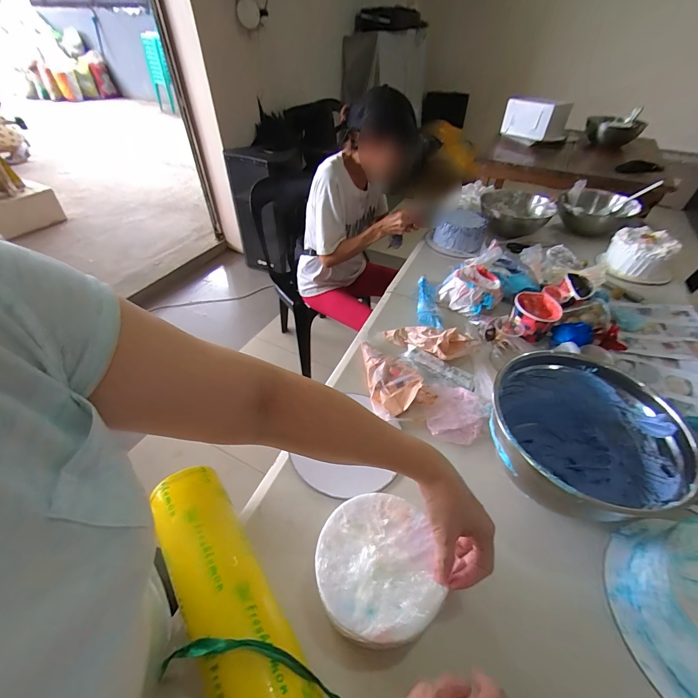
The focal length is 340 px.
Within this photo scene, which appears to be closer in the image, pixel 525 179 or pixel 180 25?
pixel 525 179

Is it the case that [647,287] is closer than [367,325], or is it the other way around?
[367,325]

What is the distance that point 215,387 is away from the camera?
297 millimetres

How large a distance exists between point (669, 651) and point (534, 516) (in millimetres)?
171

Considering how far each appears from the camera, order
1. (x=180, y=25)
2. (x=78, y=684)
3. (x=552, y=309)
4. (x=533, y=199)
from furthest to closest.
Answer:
(x=180, y=25) → (x=533, y=199) → (x=552, y=309) → (x=78, y=684)

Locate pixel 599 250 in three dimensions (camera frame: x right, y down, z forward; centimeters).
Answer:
(79.7, -31.3, 109.0)

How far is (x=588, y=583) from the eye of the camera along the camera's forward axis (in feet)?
1.438

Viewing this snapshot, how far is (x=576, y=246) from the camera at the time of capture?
1.122 meters

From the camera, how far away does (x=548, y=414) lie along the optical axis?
60.4 centimetres

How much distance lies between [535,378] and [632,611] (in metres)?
0.319

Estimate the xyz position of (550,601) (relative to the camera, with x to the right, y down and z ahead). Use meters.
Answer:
(0.262, 0.329, 0.445)

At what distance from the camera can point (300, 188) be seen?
143.2cm

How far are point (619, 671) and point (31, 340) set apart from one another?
0.634 meters

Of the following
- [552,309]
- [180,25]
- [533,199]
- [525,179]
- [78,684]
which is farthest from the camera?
[180,25]

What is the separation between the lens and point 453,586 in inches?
14.85

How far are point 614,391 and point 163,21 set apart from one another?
220.2cm

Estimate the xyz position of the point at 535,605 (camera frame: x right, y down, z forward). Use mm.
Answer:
(245, 337, 449)

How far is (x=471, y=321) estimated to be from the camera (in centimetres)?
78.2

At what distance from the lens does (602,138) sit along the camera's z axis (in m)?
1.406

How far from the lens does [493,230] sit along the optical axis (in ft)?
3.651

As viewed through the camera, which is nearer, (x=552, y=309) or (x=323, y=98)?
(x=552, y=309)

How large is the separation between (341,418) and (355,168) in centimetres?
99.3

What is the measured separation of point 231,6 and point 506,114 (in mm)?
1400
